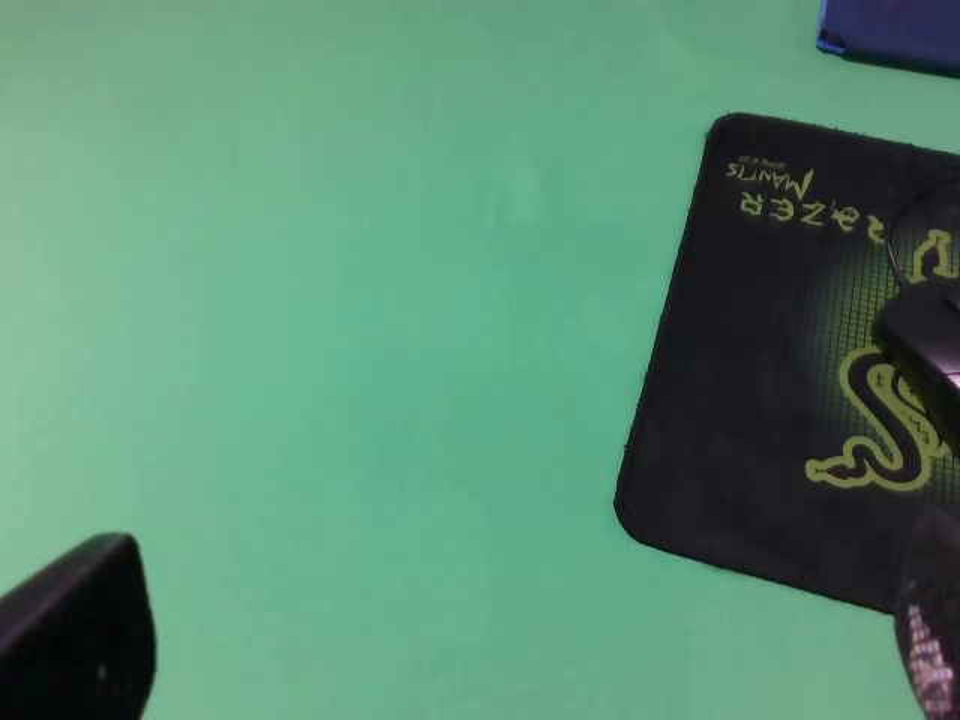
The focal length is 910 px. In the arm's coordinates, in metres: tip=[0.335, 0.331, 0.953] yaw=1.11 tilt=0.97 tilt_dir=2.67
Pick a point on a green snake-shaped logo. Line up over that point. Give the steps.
Green snake-shaped logo: pixel (897, 464)
Going straight down, the gripper lands: below the image
Gap right in the image ≈ 0.170 m
Gap up in the image ≈ 0.126 m
Image right, in the arm's axes = (cos(yaw), sin(yaw)) = (cos(1.11), sin(1.11)) = (0.445, 0.896)
Image up, in the arm's axes = (-sin(yaw), cos(yaw)) = (-0.896, 0.445)
Move = gap right × image right + gap up × image up = 0.170 × (0.445, 0.896) + 0.126 × (-0.896, 0.445) = (-0.037, 0.208) m
Target = tip + move = (0.335, 0.331) + (-0.037, 0.208) = (0.298, 0.539) m
Length of the move = √((-0.037)² + 0.208²) = 0.211 m
Lined up already (within 0.02 m)? 0.211 ≥ 0.02, so no
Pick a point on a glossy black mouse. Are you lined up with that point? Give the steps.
Glossy black mouse: pixel (918, 323)
Going straight down, the gripper lands: below the image
Gap right in the image ≈ 0.192 m
Gap up in the image ≈ 0.191 m
Image right, in the arm's axes = (cos(yaw), sin(yaw)) = (cos(1.11), sin(1.11)) = (0.445, 0.896)
Image up, in the arm's axes = (-sin(yaw), cos(yaw)) = (-0.896, 0.445)
Move = gap right × image right + gap up × image up = 0.192 × (0.445, 0.896) + 0.191 × (-0.896, 0.445) = (-0.086, 0.257) m
Target = tip + move = (0.335, 0.331) + (-0.086, 0.257) = (0.249, 0.588) m
Length of the move = √((-0.086)² + 0.257²) = 0.271 m
Lined up (within 0.02 m)? 0.271 ≥ 0.02, so no
